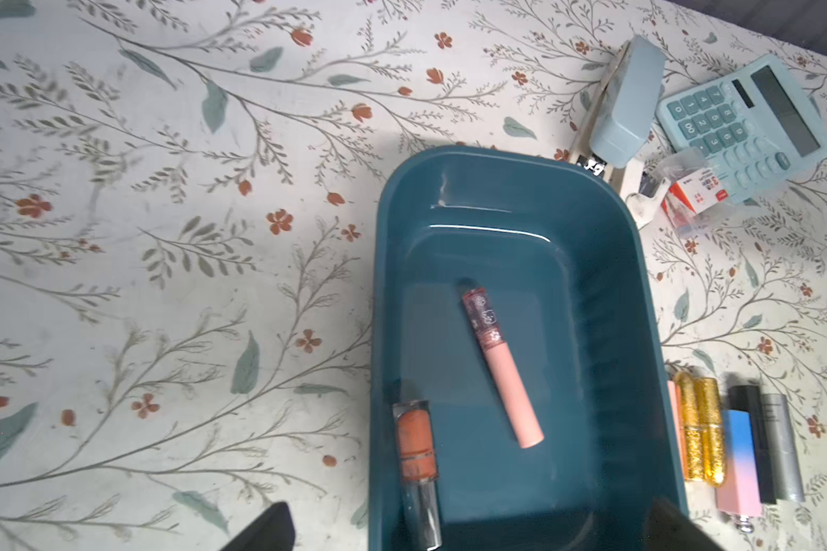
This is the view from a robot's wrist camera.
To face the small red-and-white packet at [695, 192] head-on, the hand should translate 0.20 metres to the right and 0.04 metres up.
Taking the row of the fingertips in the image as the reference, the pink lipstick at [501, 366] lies above it.
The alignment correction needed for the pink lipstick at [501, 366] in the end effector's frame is 0.02 metres to the right and 0.04 metres down.
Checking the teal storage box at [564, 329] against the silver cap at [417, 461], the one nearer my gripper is the silver cap.
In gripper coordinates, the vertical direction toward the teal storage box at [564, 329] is down.
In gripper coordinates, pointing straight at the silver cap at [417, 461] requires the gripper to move down.
